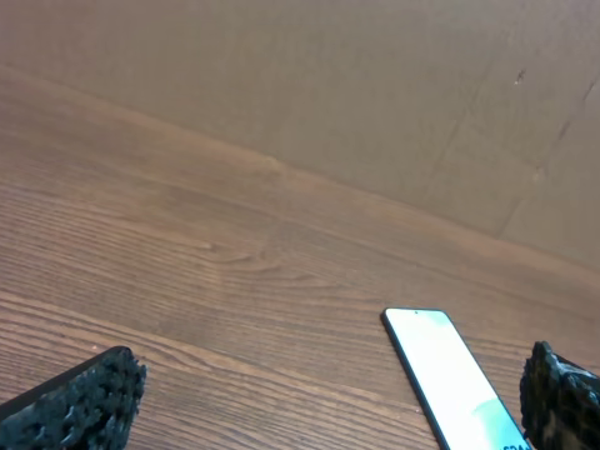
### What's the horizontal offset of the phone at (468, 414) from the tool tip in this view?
10.3 cm to the right, approximately.

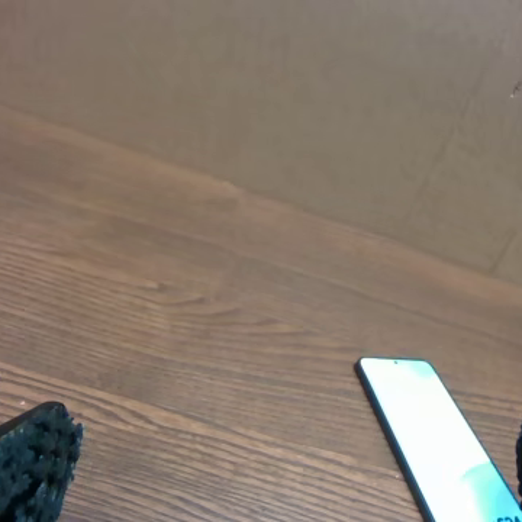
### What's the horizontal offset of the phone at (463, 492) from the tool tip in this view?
10.6 cm to the right, approximately.

